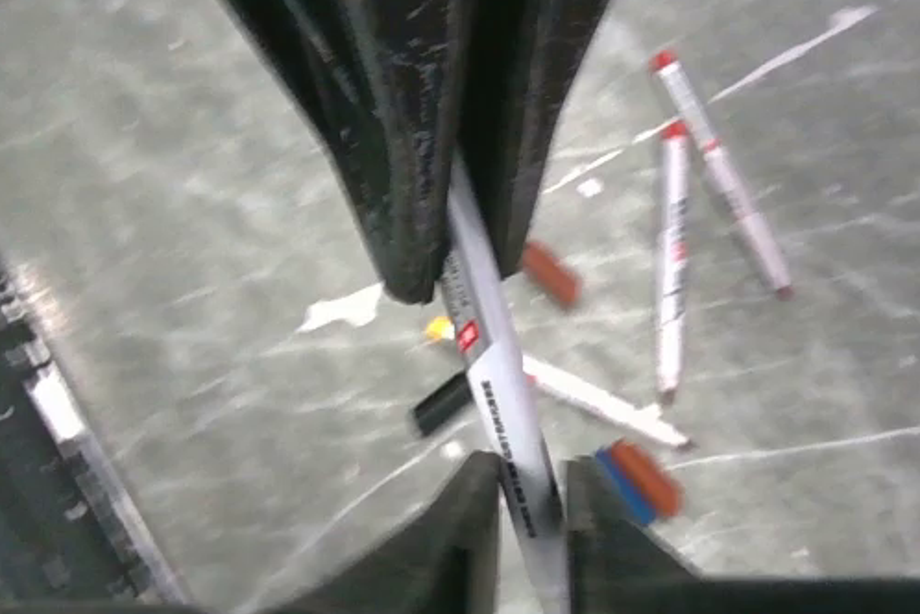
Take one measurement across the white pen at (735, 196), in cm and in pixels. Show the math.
Physical span ≈ 13.5 cm
Edge pixels: (657, 56), (790, 295)
Apparent span = sqrt((790 - 657)^2 + (295 - 56)^2) = 274 px
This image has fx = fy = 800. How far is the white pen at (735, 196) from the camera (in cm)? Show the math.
Distance from the camera = focal length * physical span / apparent span = 800 * 13.5 / 274 = 39.4 cm
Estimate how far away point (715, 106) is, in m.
0.399
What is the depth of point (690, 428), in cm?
38.2
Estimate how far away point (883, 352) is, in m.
0.394
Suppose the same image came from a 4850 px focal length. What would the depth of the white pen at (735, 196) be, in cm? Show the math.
Distance from the camera = focal length * physical span / apparent span = 4850 * 13.5 / 274 = 239.0 cm
